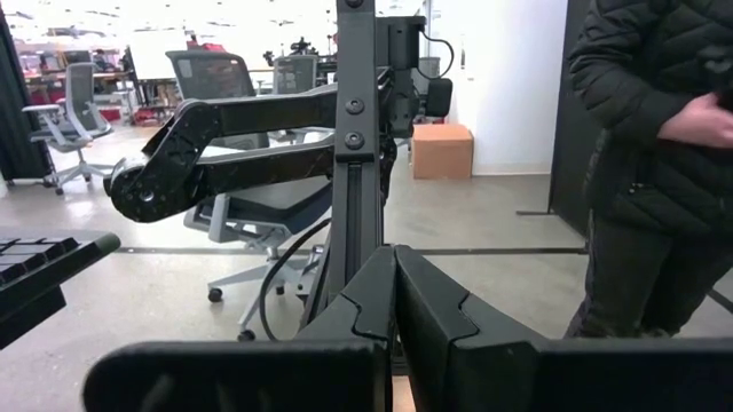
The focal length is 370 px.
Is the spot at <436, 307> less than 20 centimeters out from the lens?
Yes.
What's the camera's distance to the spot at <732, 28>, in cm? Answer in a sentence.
The depth of the spot at <732, 28> is 58.8 centimeters.
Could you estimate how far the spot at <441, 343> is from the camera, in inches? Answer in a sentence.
Looking through the camera, the spot at <441, 343> is about 2.5 inches away.
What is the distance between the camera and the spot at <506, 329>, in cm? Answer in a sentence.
Along the camera's viewing axis, the spot at <506, 329> is 6.1 centimeters out.
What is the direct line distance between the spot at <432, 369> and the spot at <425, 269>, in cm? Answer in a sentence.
Measured point to point, the spot at <432, 369> and the spot at <425, 269> are 2.2 centimeters apart.
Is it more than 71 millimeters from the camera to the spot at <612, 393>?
No.
